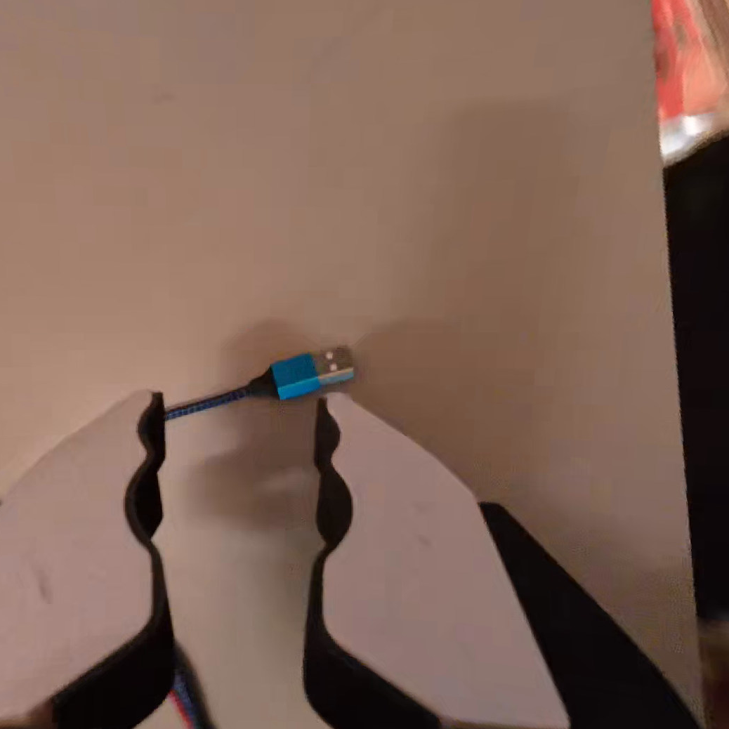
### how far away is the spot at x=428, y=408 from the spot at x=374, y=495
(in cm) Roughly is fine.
About 12cm.

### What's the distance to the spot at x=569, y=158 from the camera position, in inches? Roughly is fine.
I'd say 8in.

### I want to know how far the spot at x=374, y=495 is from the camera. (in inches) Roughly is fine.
4in.

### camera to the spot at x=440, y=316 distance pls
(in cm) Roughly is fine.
About 21cm.

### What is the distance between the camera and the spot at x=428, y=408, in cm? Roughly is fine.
Around 21cm.

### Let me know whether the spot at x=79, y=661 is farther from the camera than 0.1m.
No

